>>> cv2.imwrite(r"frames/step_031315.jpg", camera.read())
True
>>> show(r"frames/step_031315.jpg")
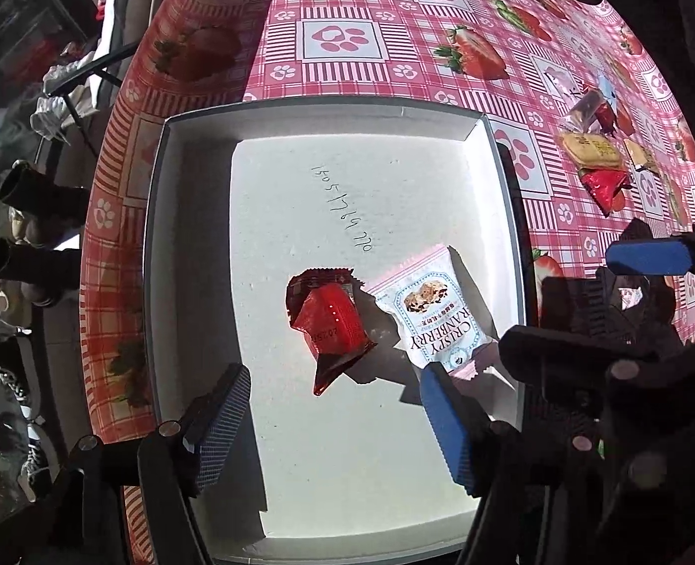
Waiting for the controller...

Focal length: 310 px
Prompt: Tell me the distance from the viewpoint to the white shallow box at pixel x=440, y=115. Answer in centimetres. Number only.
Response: 17.2

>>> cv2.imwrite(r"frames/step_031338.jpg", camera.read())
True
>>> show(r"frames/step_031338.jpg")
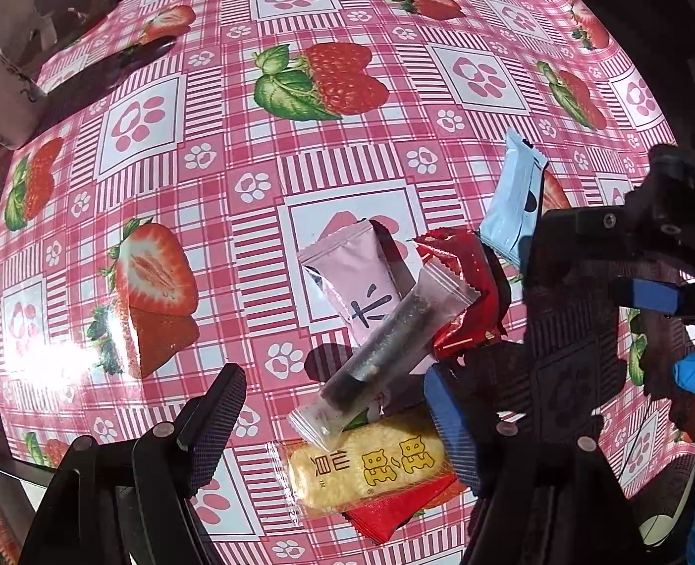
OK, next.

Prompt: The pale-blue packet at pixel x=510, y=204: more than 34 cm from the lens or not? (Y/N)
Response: N.

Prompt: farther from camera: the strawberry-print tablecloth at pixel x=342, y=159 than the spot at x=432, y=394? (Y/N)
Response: Y.

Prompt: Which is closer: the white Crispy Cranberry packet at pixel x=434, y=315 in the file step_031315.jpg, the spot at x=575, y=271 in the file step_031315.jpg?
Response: white Crispy Cranberry packet at pixel x=434, y=315 in the file step_031315.jpg

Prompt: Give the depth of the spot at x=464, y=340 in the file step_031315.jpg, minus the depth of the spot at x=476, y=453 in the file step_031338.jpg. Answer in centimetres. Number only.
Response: 9.8

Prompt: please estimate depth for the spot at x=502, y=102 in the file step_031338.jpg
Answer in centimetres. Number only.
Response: 18.8

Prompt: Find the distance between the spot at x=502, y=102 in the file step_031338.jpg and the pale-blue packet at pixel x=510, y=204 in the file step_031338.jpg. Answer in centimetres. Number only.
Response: 9.8

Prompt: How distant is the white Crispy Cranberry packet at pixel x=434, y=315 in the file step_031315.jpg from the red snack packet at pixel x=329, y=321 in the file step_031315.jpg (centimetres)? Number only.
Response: 5.7

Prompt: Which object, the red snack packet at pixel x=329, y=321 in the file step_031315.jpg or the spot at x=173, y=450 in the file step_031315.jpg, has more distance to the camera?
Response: red snack packet at pixel x=329, y=321 in the file step_031315.jpg

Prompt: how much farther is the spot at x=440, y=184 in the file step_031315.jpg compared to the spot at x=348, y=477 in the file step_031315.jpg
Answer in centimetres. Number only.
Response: 2.5

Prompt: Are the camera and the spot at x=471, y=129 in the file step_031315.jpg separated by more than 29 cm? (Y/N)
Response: N.

